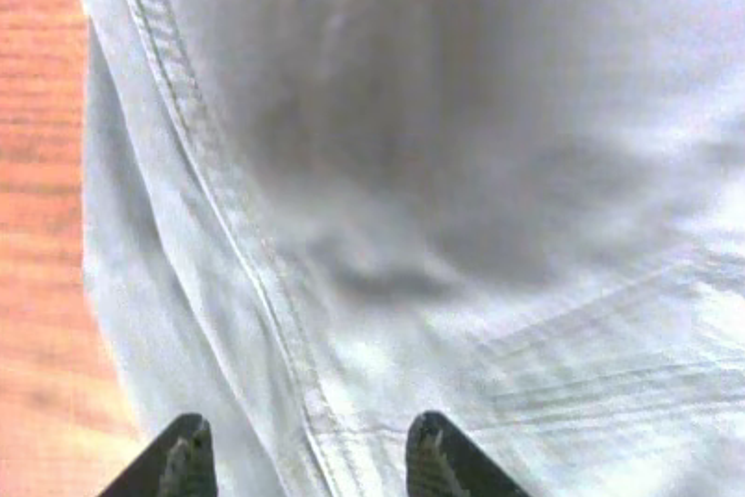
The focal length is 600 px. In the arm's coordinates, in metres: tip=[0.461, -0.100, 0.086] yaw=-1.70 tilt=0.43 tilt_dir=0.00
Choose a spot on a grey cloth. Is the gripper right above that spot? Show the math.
Grey cloth: at (493, 143)
Spot straight below the gripper: (325, 331)
Offset right in the picture ≈ 0.050 m
Offset up in the picture ≈ 0.058 m
Picture right, in the arm's axes = (cos(yaw), sin(yaw)) = (cos(-1.70), sin(-1.70)) = (-0.129, -0.992)
Picture up, in the arm's axes = (-sin(yaw), cos(yaw)) = (0.992, -0.129)
Move = offset right × picture right + offset up × picture up = 0.050 × (-0.129, -0.992) + 0.058 × (0.992, -0.129) = (0.051, -0.057) m
New position = tip + move = (0.461, -0.100) + (0.051, -0.057) = (0.512, -0.157) m
Distance to move = √(0.051² + (-0.057)²) = 0.076 m
Lined up (within 0.02 m)? 0.076 ≥ 0.02, so no
